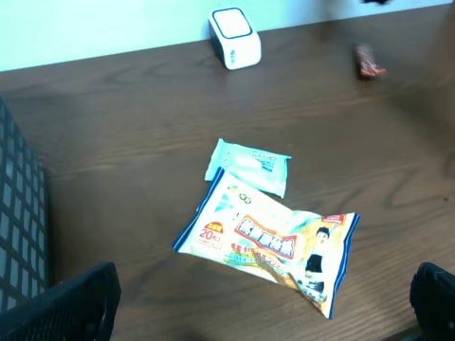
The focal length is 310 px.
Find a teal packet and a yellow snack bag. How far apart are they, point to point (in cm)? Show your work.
Teal packet: pixel (257, 166), depth: about 51.1 cm
Yellow snack bag: pixel (282, 244), depth: about 41.4 cm
Gap in the image plane: about 11.3 cm
Depth gap = 51.1 - 41.4 = 9.7 cm
Distance = sqrt(gap in the image plane^2 + depth gap^2) = sqrt(11.3^2 + 9.7^2) = 14.9 cm
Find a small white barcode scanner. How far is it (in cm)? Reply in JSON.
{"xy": [234, 36], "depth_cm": 65.0}
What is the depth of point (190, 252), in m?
0.41
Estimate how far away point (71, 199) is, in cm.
45.3
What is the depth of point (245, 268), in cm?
40.5
